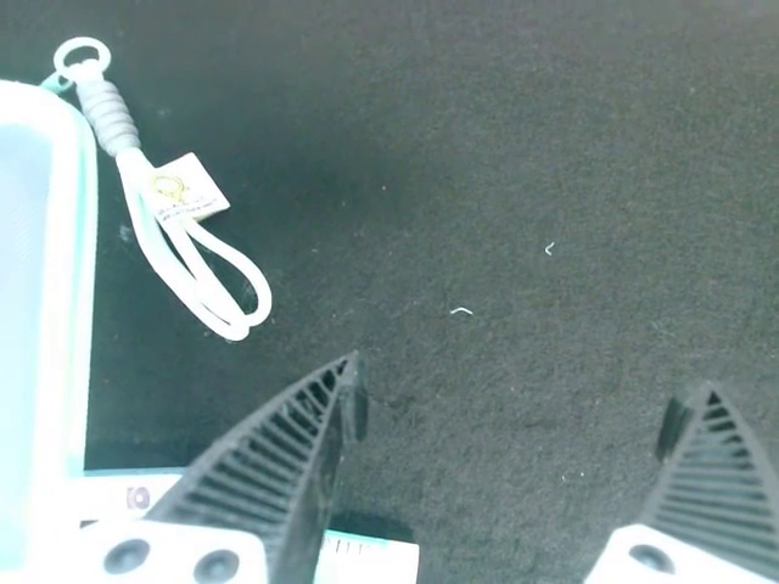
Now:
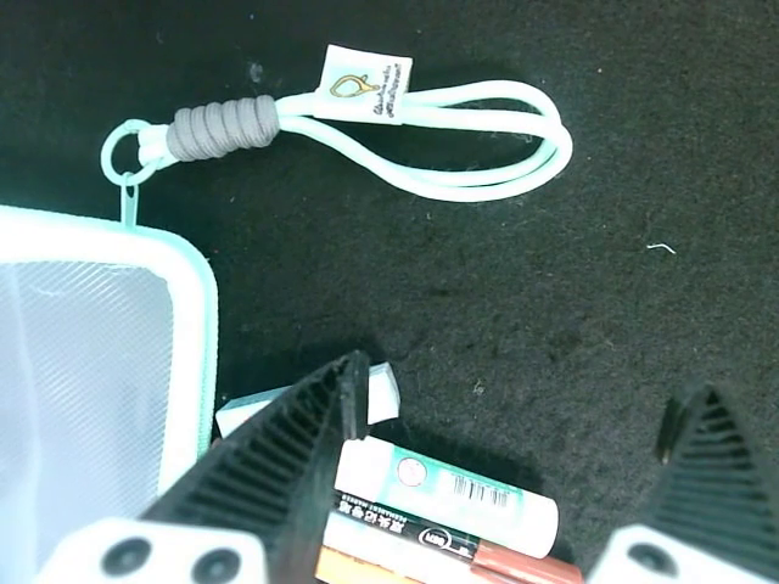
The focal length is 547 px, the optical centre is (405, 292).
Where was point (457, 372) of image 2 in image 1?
hidden
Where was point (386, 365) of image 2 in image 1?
hidden
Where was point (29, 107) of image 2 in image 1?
out of view
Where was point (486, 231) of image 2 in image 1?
[322, 324]
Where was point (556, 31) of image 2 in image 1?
[346, 166]
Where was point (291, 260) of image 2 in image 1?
[168, 378]
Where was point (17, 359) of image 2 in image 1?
out of view
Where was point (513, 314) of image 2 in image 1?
hidden
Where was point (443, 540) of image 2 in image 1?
out of view
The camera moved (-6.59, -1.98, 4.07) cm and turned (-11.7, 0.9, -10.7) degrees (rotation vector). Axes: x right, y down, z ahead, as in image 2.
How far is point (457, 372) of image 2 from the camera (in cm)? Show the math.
Same point in image 1: hidden, so can't triangulate
Depth ≈ 20.0 cm
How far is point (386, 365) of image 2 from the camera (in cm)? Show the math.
Same point in image 1: hidden, so can't triangulate
Depth ≈ 19.6 cm
